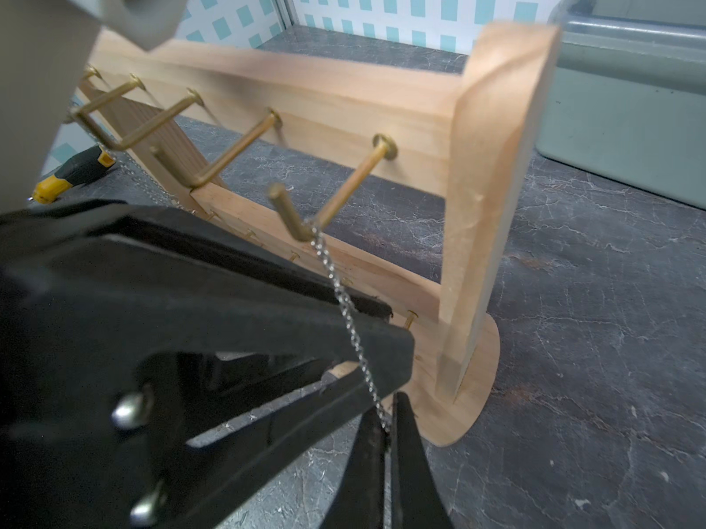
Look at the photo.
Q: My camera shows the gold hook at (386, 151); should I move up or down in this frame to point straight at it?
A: up
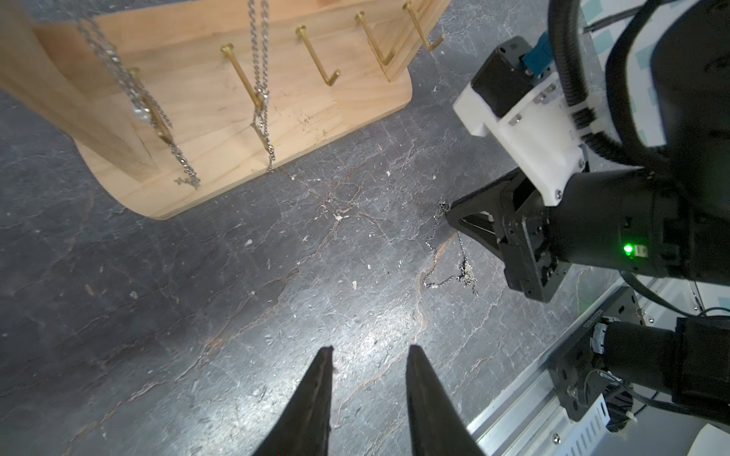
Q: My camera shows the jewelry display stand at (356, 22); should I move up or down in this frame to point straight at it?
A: up
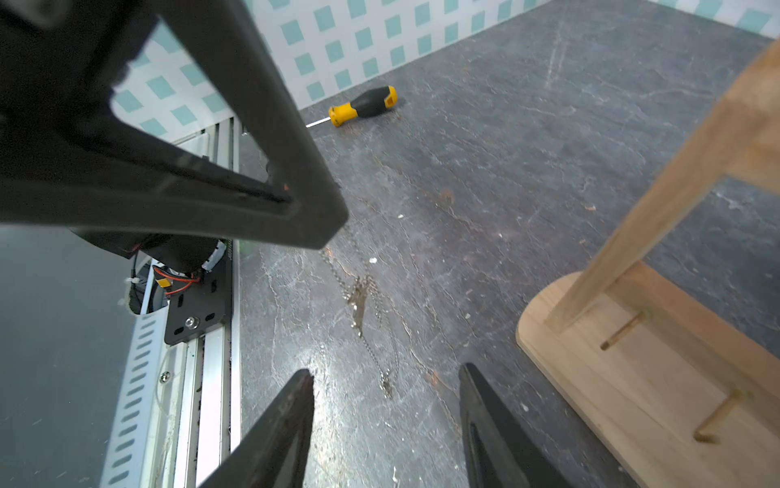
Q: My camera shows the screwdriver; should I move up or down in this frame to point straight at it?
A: up
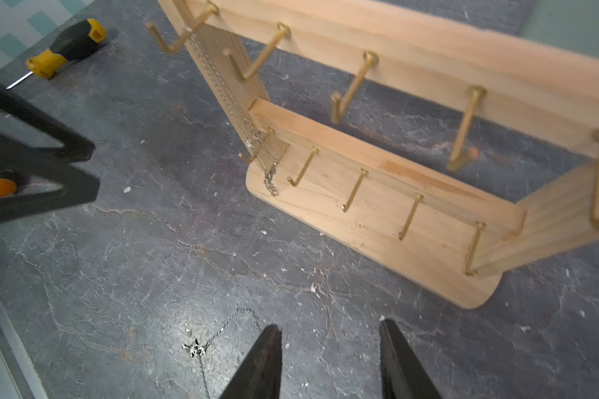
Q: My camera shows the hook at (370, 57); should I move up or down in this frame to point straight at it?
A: up
